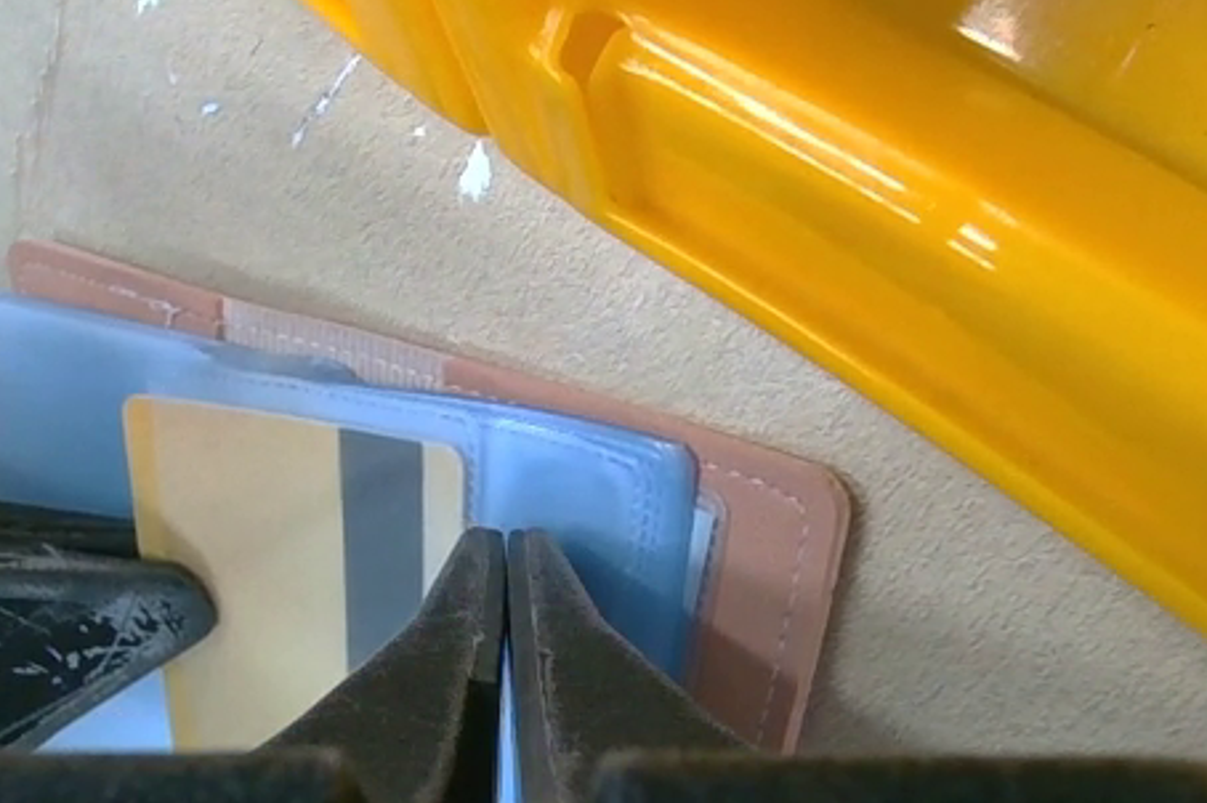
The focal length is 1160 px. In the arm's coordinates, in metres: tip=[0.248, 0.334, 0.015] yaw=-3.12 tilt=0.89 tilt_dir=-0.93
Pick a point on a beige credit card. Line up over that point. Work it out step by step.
Beige credit card: pixel (307, 514)
Going straight down, the gripper lands at: (549, 534)
Offset right in the picture ≈ -0.035 m
Offset up in the picture ≈ 0.000 m
Picture right, in the arm's axes = (cos(yaw), sin(yaw)) = (cos(-3.12), sin(-3.12)) = (-1.000, -0.022)
Picture up, in the arm's axes = (-sin(yaw), cos(yaw)) = (0.022, -1.000)
Move = offset right × picture right + offset up × picture up = -0.035 × (-1.000, -0.022) + 0.000 × (0.022, -1.000) = (0.035, 0.001) m
New position = tip + move = (0.248, 0.334) + (0.035, 0.001) = (0.283, 0.335) m
Distance to move = √(0.035² + 0.001²) = 0.035 m
Lined up already (within 0.02 m)? 0.035 ≥ 0.02, so no
